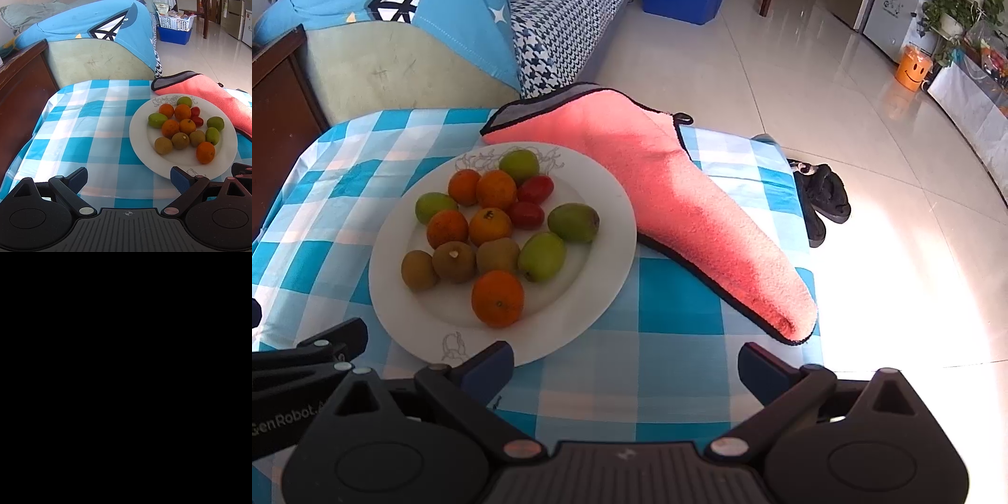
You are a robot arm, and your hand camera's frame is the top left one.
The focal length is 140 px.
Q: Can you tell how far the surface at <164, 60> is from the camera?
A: About 45.8 in.
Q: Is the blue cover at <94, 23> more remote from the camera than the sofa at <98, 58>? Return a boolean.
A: False
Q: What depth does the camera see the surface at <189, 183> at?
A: About 3.7 in.
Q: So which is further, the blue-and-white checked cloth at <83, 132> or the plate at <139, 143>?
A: The blue-and-white checked cloth.
